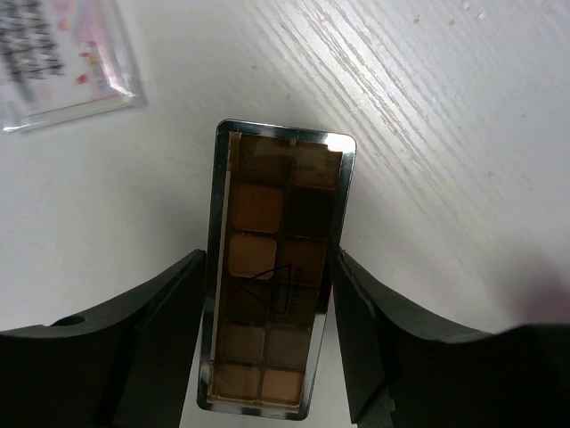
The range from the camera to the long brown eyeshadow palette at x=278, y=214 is 13.5 centimeters.
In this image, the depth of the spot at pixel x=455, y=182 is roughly 15.6 centimeters.
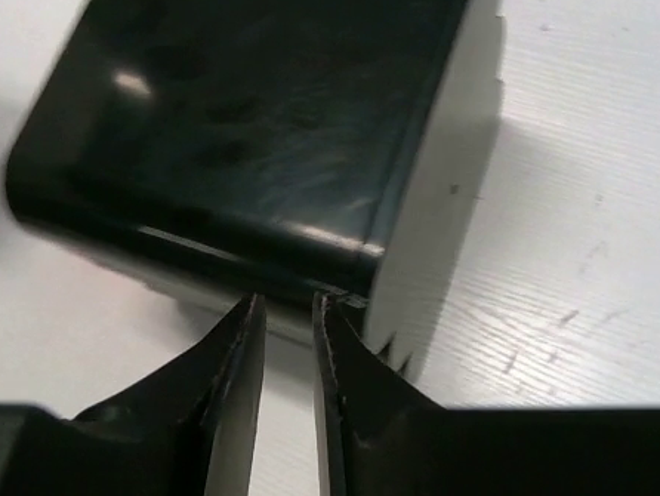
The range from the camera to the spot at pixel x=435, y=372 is 36.4 centimeters.
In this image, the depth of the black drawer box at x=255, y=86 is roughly 23.9 centimeters.
